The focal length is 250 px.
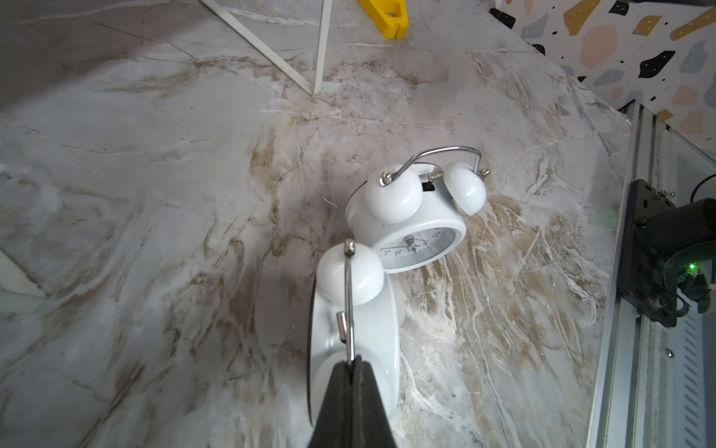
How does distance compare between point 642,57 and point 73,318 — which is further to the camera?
point 642,57

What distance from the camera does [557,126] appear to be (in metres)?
0.38

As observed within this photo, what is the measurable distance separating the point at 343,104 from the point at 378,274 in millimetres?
221

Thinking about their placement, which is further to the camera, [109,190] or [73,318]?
[109,190]

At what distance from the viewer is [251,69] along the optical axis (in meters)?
0.27

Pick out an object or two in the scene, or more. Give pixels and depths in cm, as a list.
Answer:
- marble tabletop [154,232]: 19.4 cm

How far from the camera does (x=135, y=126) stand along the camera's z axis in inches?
8.59

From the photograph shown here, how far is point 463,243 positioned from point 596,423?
0.19 meters

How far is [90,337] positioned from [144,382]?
0.04m

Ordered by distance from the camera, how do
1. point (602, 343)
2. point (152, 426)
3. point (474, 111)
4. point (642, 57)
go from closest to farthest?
point (152, 426) < point (602, 343) < point (474, 111) < point (642, 57)

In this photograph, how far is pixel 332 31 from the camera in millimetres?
326

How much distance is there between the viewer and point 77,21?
0.24 metres

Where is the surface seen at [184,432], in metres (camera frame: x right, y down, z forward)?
(-0.108, 0.118, 0.159)

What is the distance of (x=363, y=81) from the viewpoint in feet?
1.01

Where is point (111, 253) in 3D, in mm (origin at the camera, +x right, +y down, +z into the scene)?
(-176, 14, 182)

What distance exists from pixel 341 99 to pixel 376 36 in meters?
0.13

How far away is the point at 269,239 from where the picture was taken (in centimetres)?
21.4

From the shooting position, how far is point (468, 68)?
0.37m
